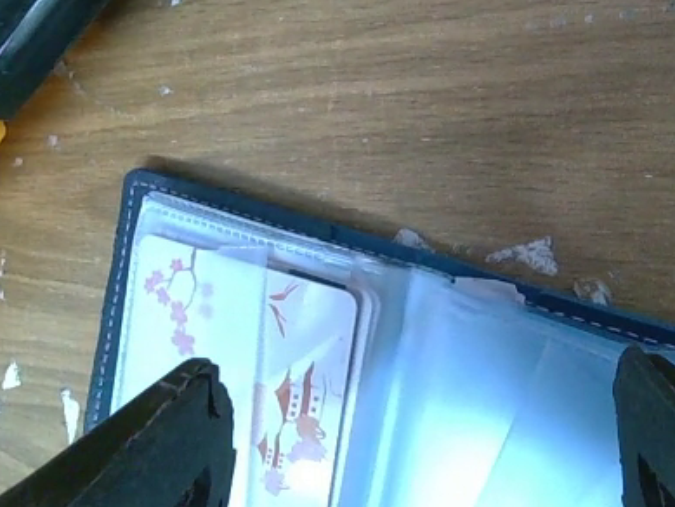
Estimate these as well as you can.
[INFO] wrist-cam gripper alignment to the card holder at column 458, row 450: 0.6 cm to the right; 2.5 cm down
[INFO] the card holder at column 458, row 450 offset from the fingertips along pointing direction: 1.2 cm
